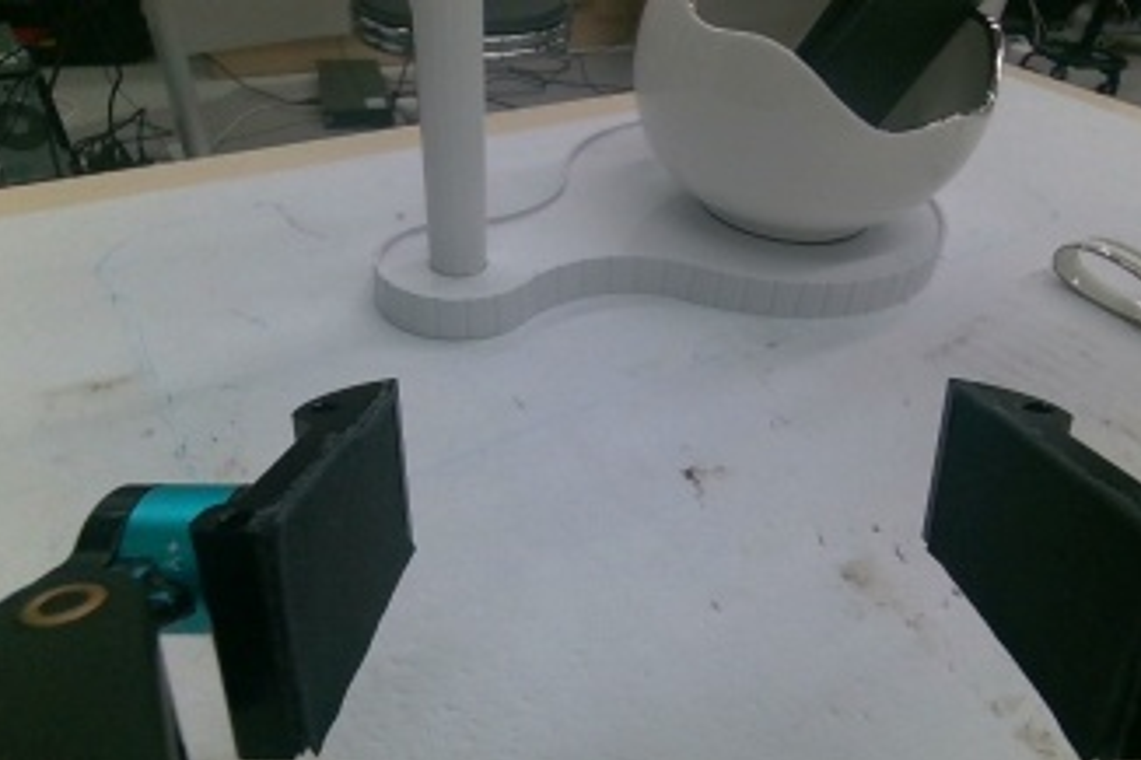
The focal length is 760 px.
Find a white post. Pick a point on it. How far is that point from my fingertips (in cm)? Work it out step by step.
Where the fingertips would meet: pixel (667, 470), depth ≈ 11.4 cm
White post: pixel (456, 36), depth ≈ 21.6 cm
Ahead = object depth − fingertip depth = 21.6 − 11.4 = 10.2 cm
Right of the fingertips ≈ -5.1 cm
Down from the fingertips ≈ -11.7 cm
Distance = √(ahead² + right² + down²) = √(10.2² + (-5.1)² + (-11.7)²) = 16.3 cm
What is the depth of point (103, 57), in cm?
207.7
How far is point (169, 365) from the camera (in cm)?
23.4
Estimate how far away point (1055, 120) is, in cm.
49.5
